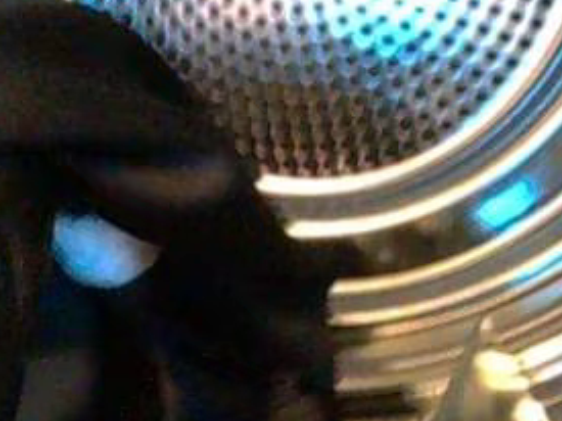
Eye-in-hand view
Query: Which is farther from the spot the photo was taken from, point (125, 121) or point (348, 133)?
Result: point (348, 133)
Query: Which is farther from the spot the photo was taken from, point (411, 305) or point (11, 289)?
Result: point (411, 305)
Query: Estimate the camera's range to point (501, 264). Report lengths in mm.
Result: 495
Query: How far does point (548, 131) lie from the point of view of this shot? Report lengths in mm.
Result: 497
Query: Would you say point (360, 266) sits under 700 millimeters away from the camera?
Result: yep
